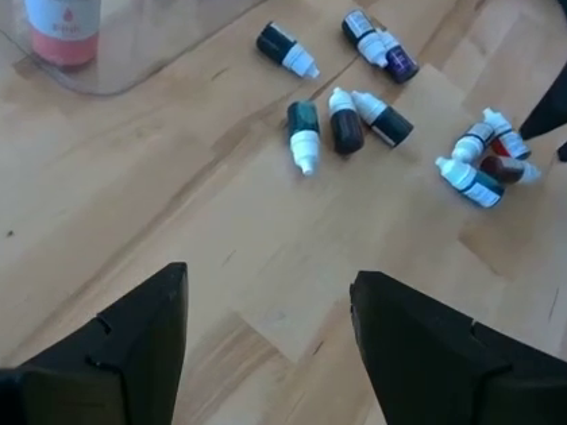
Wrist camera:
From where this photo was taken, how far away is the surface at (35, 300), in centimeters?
17.9 centimeters
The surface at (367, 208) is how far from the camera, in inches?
11.0 inches
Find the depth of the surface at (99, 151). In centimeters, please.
22.2 centimeters
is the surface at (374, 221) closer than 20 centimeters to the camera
No
